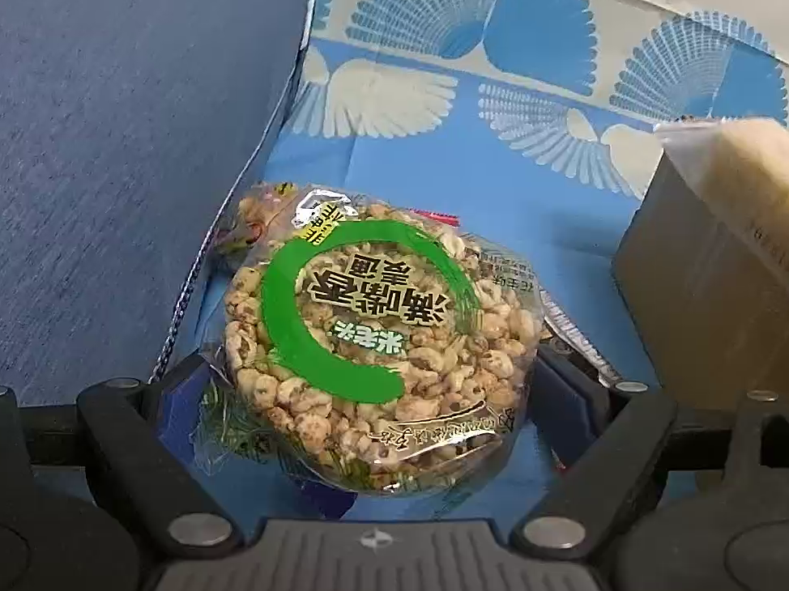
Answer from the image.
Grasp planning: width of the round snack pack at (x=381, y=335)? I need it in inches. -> 2.9 inches
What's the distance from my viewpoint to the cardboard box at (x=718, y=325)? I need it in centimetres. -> 28.4 centimetres
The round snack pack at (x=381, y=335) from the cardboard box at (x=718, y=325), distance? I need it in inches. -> 9.3 inches
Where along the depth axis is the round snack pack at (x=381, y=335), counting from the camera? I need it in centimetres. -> 13.5 centimetres
